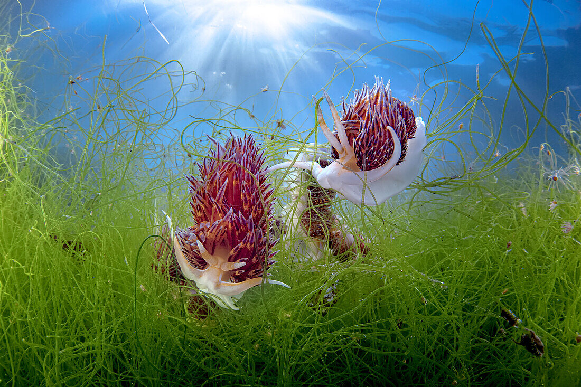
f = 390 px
Comparing the spot at pixel (306, 238) with the nudibranch @ (228, 224), the nearer to the camera is the nudibranch @ (228, 224).
The spot at pixel (225, 239) and the spot at pixel (306, 238) sit about 3 cm from each other.
The distance between the lens and the spot at pixel (373, 102) is 8 cm.
From where the picture was taken, the spot at pixel (225, 239) is about 7 cm away.
Measured from the camera, the spot at pixel (156, 321) is 9 cm away.
A string stretched from the spot at pixel (156, 321) to the nudibranch @ (228, 224) would measure 4 cm.
